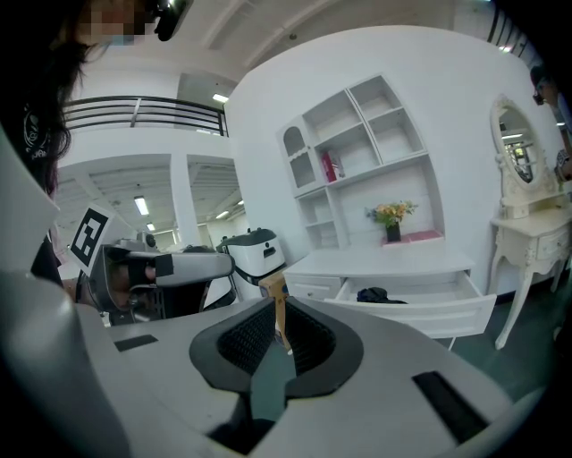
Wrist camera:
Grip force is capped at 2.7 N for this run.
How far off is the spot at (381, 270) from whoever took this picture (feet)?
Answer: Roughly 1.7 feet.
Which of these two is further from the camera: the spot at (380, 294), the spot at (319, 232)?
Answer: The spot at (319, 232) is the farther one.
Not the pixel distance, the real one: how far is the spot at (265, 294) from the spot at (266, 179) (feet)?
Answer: About 4.3 feet apart.
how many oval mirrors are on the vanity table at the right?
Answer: just one
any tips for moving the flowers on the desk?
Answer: Grip the dark pot low down and keep it upright so the blooms don't get crushed.
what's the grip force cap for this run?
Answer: 2.7 N
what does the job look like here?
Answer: Looks like the gripper is working at the white desk, either putting something in its open drawer or taking something out.
